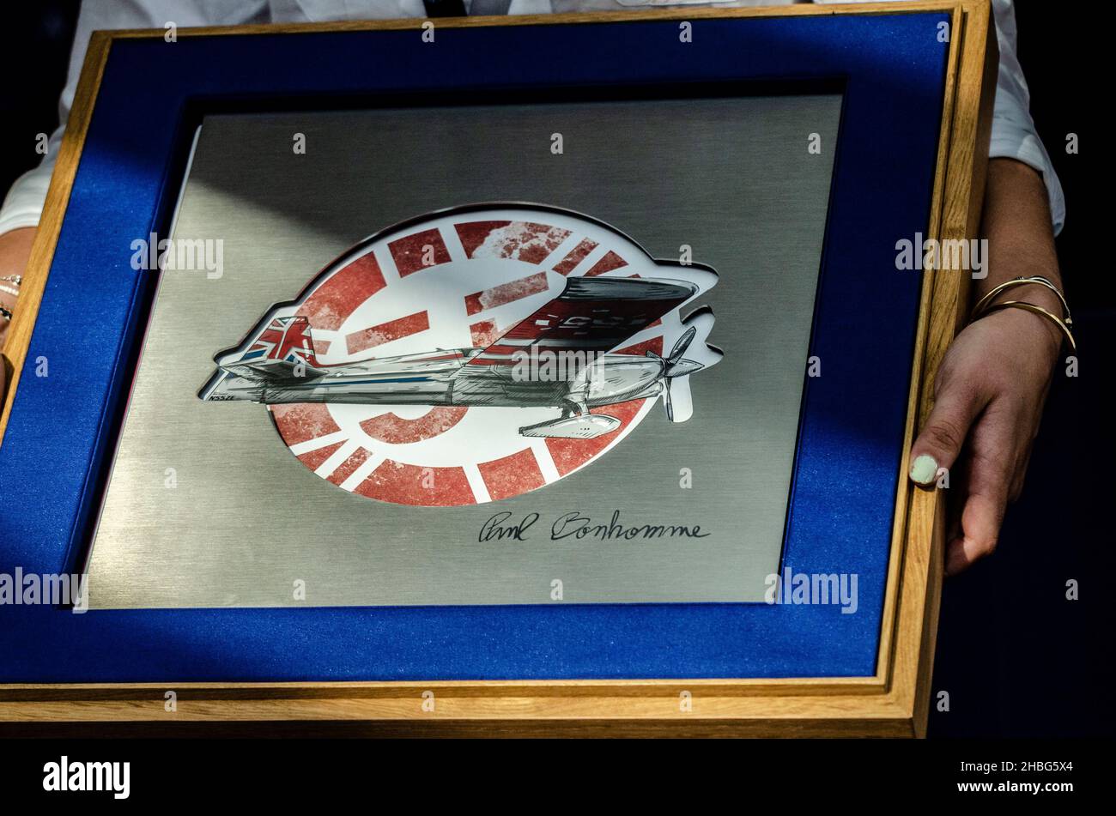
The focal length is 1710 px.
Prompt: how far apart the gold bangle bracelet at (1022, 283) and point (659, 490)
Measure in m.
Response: 0.312 meters.

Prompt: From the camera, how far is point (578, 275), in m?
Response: 1.109 meters.

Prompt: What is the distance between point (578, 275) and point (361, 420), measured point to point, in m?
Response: 0.169 meters.

